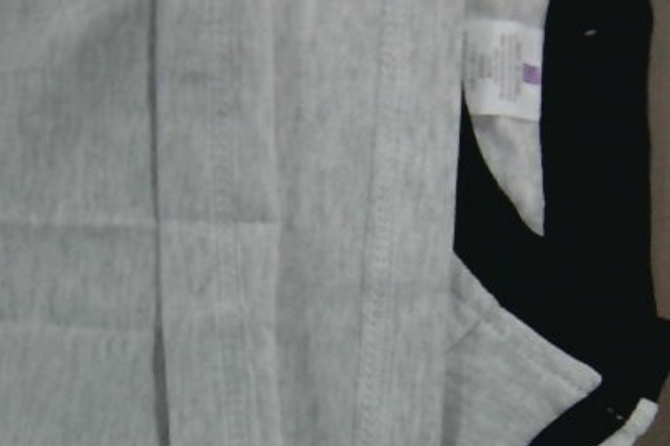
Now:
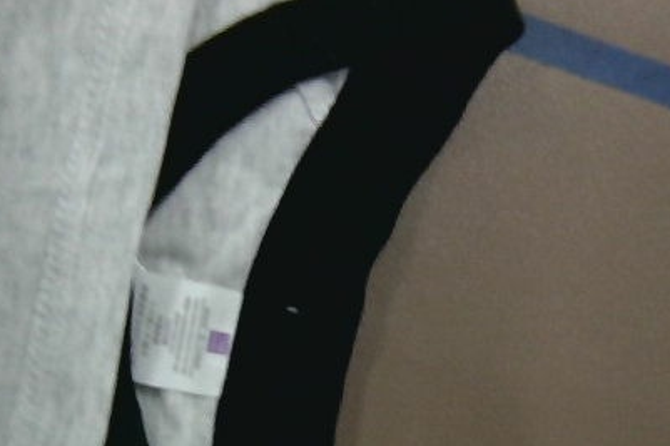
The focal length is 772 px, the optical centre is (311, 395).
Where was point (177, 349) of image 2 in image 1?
[501, 80]
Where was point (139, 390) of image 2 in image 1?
[473, 119]
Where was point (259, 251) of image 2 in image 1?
out of view
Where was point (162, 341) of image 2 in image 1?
[487, 75]
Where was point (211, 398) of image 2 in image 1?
[533, 122]
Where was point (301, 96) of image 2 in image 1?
out of view
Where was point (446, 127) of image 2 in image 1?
out of view
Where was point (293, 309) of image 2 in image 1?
[591, 32]
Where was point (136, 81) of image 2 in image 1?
out of view
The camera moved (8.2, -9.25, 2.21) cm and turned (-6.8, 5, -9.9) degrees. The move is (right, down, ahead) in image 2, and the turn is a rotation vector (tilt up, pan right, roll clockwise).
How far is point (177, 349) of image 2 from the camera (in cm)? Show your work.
Match in image 1: (501, 80)
Lens distortion: small
With the camera's turn undone = (501, 80) rotated by (6.8, -5, 9.9) degrees = (500, 10)
Parallax in y = 10 - 349 = -339 px
Pixels from centre = 10 - 395 = -385 px
Depth = (focal length * move down - pixels from centre * move ahead) / parallax = (772 * (-9.25) - (-385) * 2.21) / (-339) = (-7141 - (-850.85)) / (-339) = -6290.15 / (-339) = 18.6 cm
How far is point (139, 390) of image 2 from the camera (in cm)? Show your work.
Match in image 1: (473, 119)
Lens distortion: small
With the camera's turn undone = (473, 119) rotated by (6.8, -5, 9.9) degrees = (464, 45)
Parallax in y = 45 - 390 = -345 px
Pixels from centre = 45 - 395 = -350 px
Depth = (focal length * move down - pixels from centre * move ahead) / parallax = (772 * (-9.25) - (-350) * 2.21) / (-345) = (-7141 - (-773.5)) / (-345) = -6367.5 / (-345) = 18.5 cm
